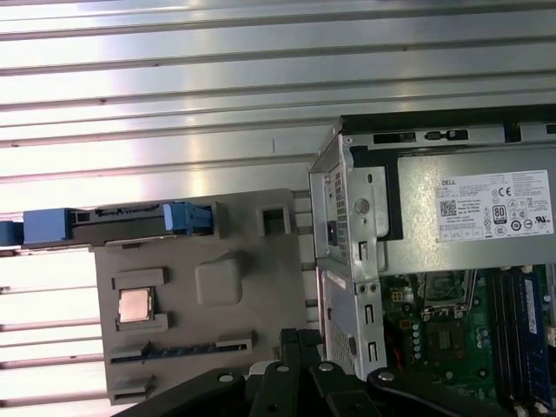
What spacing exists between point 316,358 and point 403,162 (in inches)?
5.59

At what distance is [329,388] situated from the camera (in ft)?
0.339

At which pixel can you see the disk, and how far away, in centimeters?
(117, 220), 22.2 centimeters

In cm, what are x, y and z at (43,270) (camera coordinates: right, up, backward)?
(-25.4, -6.3, -37.3)

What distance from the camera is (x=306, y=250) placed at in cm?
37.8

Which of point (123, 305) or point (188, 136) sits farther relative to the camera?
point (188, 136)

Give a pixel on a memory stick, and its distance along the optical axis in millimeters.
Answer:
(183,350), 353 millimeters

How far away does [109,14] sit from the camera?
38.6 cm

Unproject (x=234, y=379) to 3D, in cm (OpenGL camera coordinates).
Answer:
(-1.3, -5.3, -10.8)

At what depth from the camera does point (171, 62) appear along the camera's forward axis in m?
0.386

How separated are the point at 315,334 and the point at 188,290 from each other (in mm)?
238

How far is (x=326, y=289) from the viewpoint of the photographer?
0.309 metres

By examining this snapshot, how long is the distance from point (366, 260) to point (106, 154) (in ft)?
1.021

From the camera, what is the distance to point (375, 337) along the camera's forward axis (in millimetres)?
205

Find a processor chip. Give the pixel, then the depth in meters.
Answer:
[135, 304], 0.356 meters

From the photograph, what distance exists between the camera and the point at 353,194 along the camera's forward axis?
0.209 metres

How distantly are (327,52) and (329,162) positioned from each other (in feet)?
0.537

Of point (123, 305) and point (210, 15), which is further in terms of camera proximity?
point (210, 15)

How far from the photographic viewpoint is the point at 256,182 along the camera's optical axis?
381 mm
